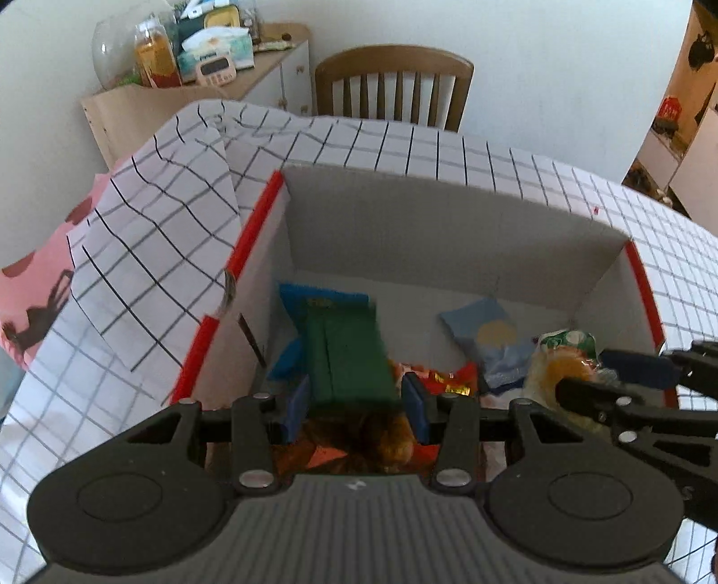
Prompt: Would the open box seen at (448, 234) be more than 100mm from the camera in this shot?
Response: yes

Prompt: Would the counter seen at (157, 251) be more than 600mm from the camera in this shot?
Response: no

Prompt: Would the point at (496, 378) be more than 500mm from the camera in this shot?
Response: no

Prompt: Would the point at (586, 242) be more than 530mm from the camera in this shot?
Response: no

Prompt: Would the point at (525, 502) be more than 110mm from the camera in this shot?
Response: no

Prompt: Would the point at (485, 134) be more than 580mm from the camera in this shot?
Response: yes

